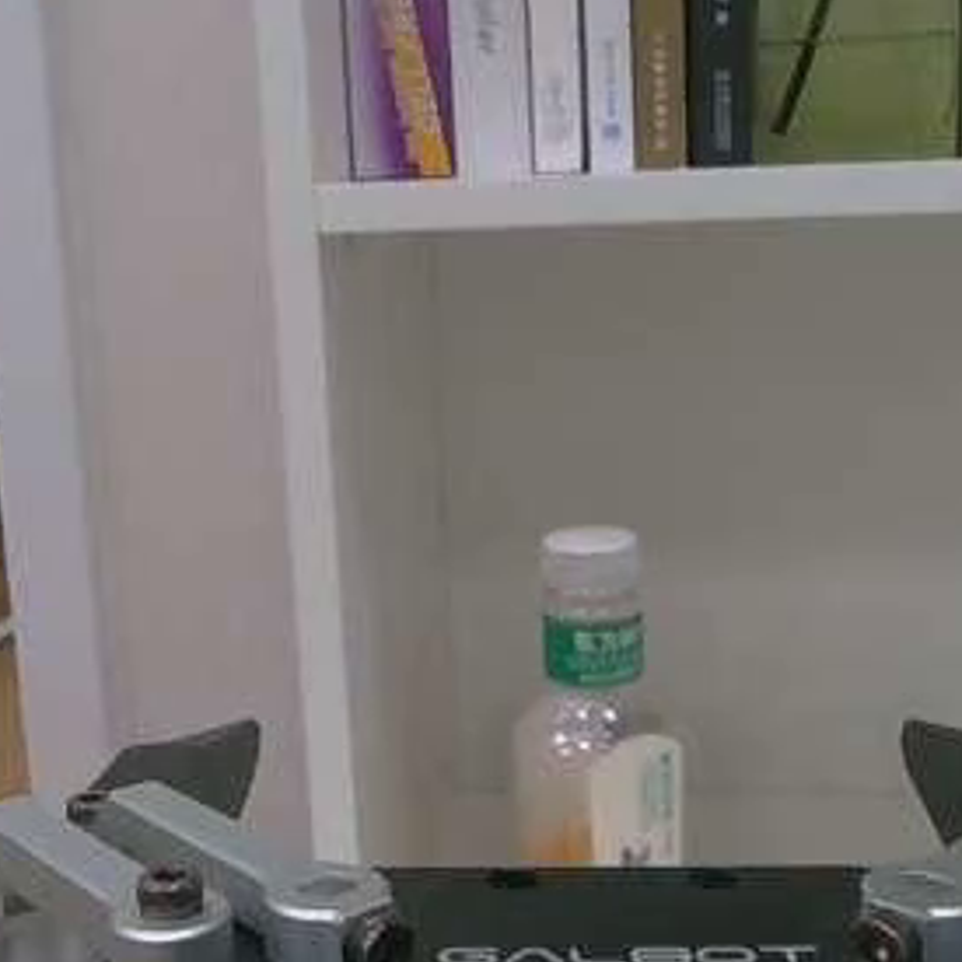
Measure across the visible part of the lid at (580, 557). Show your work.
Physical size ≈ 3.7 cm
Edge pixels: (543, 557), (638, 557)
Apparent size = 638 - 543 = 95 px
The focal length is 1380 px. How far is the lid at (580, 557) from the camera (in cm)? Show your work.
Distance = focal length * physical size / apparent size = 1380 * 3.7 / 95 = 53.7 cm
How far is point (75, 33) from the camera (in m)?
0.756
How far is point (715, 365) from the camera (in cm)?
73.9
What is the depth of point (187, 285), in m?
0.775
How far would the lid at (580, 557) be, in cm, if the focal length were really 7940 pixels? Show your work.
Distance = focal length * physical size / apparent size = 7940 * 3.7 / 95 = 309.2 cm
